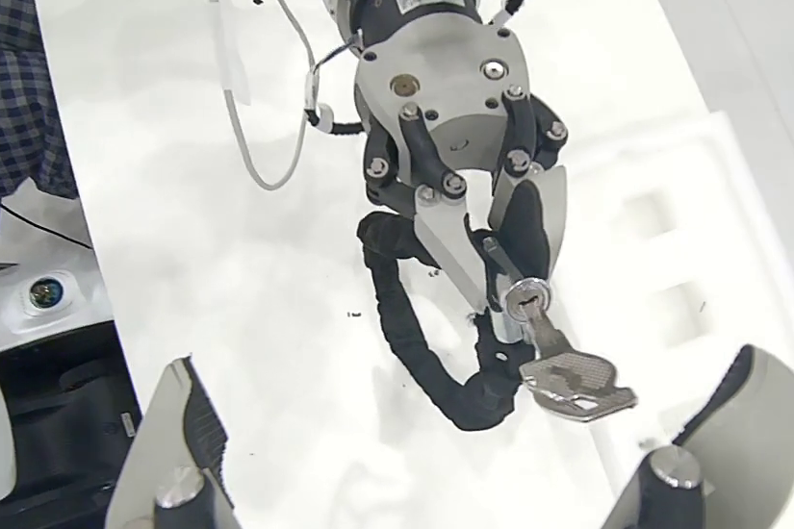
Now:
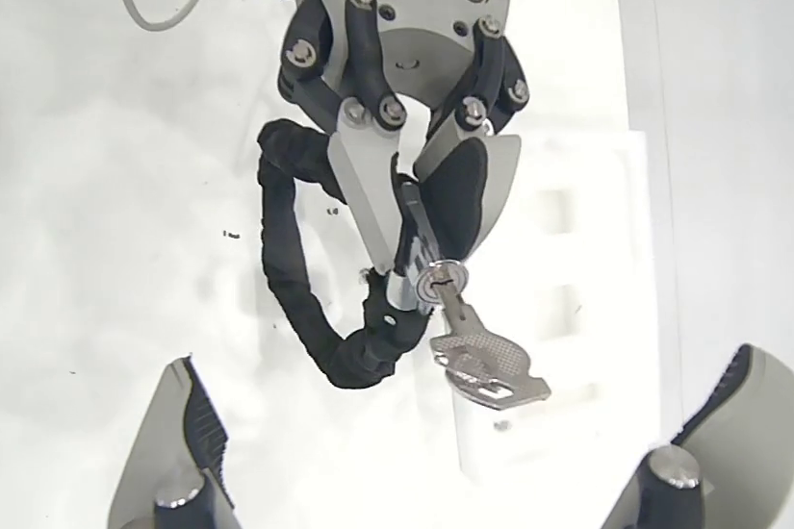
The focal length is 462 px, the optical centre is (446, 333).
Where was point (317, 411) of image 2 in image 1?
[455, 459]
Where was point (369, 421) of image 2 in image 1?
[505, 460]
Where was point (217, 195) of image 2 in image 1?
[338, 286]
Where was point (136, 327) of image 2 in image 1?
[298, 411]
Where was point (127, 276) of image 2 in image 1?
[285, 370]
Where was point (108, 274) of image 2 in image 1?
[271, 372]
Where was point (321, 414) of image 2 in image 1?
[460, 461]
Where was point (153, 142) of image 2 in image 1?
[286, 260]
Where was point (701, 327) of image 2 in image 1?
out of view
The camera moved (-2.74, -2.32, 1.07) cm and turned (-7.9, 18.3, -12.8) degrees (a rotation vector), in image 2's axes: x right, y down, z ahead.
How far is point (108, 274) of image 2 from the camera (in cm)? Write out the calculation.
In image 1: (271, 372)
Lens distortion: too large to triangulate
Estimated depth ≈ 33.0 cm
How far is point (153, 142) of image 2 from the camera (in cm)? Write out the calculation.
In image 1: (286, 260)
Lens distortion: too large to triangulate
Estimated depth ≈ 33.0 cm
